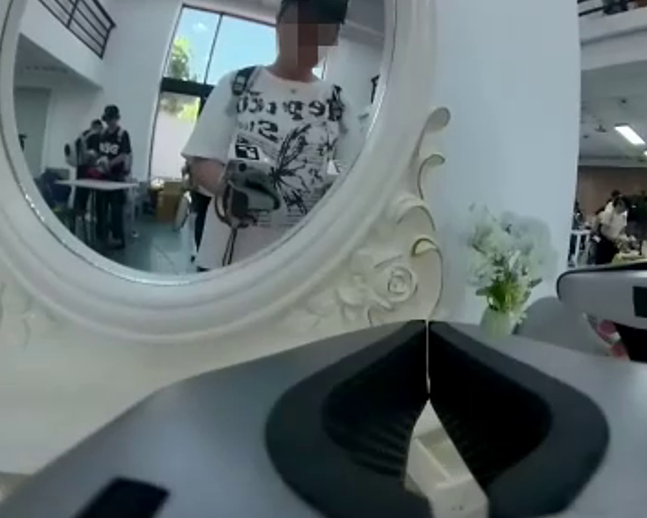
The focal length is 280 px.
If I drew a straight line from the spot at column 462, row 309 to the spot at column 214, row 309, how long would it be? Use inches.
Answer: Around 13.3 inches
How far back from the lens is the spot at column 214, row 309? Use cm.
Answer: Around 28.8 centimeters
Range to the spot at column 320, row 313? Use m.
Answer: Around 0.334 meters
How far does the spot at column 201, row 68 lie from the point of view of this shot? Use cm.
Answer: Around 26.8 centimeters
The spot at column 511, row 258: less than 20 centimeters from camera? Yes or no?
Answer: No
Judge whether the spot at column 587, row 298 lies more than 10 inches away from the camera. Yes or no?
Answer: No
